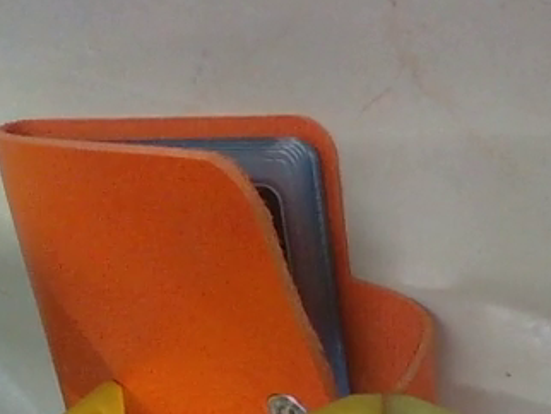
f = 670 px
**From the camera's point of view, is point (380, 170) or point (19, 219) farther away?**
point (19, 219)

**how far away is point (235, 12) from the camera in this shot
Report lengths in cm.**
11.6 cm

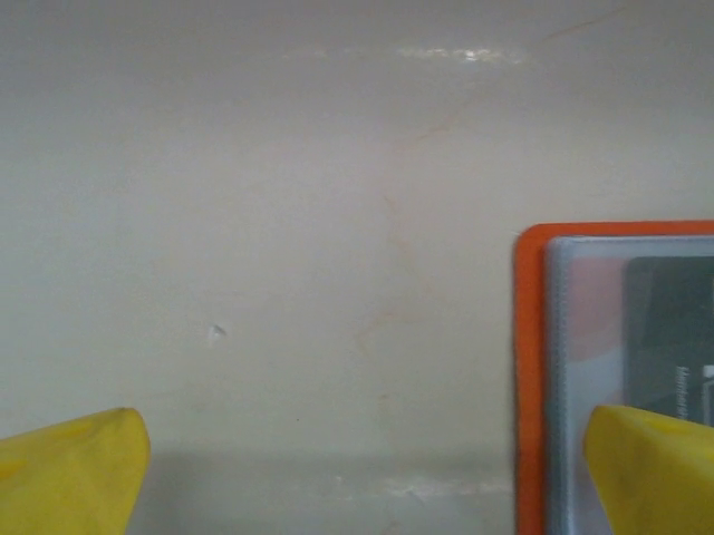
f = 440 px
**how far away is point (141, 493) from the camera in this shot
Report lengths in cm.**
12.2 cm

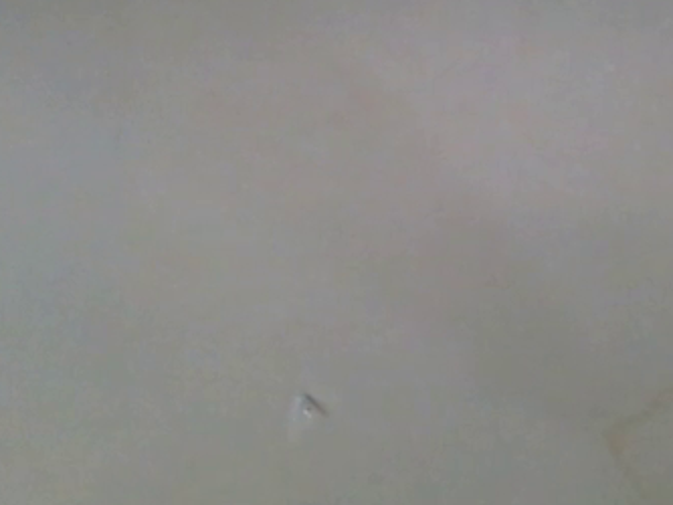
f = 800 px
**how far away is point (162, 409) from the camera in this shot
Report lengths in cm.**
10.9 cm

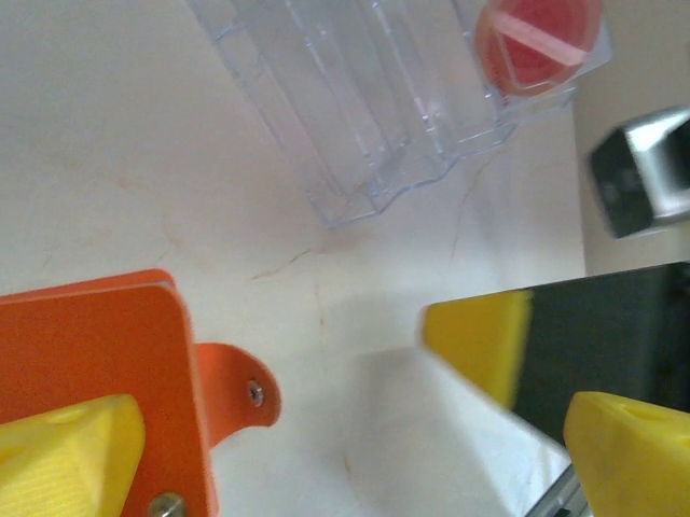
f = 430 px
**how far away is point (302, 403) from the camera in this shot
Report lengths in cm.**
19.7 cm

